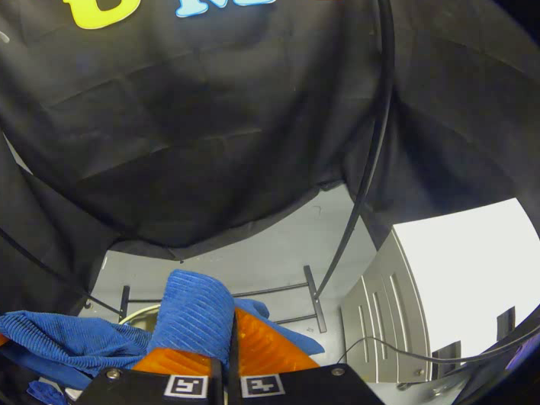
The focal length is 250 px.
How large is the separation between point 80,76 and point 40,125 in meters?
0.27

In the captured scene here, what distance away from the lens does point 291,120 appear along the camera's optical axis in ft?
2.89

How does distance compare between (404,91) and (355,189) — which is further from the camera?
(355,189)

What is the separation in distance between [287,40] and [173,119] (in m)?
0.53

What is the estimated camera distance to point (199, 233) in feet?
3.33

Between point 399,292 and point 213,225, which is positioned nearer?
point 399,292

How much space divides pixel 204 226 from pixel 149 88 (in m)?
0.67

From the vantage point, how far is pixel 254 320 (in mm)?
121

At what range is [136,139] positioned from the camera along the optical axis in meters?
0.75

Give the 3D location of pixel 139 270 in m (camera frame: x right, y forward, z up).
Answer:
(-0.560, 0.922, -0.346)

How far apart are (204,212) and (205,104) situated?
0.49 meters

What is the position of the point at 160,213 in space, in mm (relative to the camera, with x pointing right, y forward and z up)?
(-453, 944, -52)

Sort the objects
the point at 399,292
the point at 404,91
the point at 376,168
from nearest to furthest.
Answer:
the point at 399,292
the point at 404,91
the point at 376,168

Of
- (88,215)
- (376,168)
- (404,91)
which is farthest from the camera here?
(376,168)

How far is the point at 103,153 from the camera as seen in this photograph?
2.408 feet

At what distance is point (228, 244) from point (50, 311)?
889 mm

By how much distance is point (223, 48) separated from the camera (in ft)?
2.15

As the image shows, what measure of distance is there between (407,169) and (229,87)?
836 mm

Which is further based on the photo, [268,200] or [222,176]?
[268,200]

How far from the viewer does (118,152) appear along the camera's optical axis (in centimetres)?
75.3

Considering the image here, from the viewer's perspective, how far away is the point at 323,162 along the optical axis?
1131mm

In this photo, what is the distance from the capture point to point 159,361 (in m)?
0.07

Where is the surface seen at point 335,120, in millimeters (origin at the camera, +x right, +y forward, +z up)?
(296, 986, 394)
